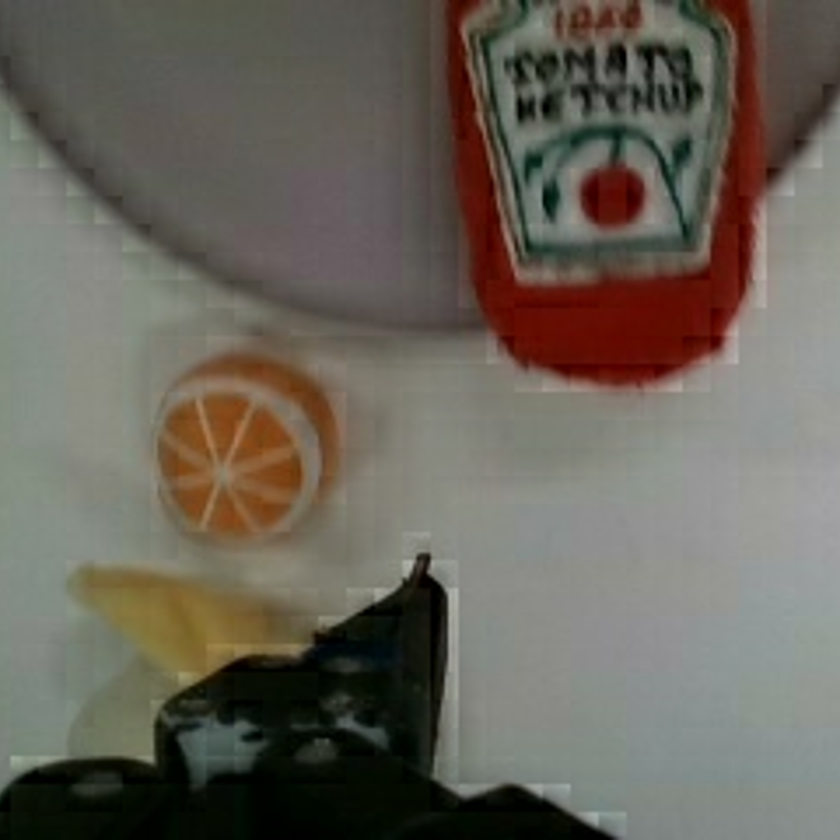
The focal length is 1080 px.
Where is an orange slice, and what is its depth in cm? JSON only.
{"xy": [246, 428], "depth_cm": 27.2}
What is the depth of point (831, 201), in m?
0.296
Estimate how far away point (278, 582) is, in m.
0.280
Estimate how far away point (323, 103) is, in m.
0.289
